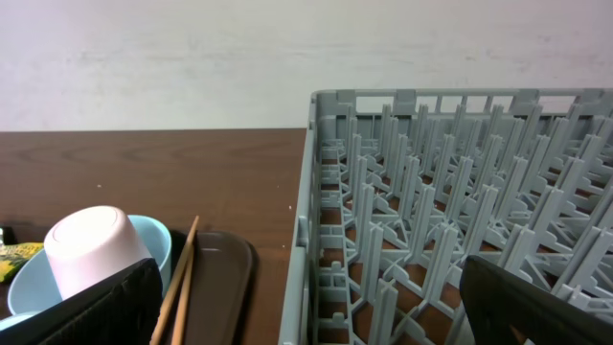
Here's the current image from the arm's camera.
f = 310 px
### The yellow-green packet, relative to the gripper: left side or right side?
left

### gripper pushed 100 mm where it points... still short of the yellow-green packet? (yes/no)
yes

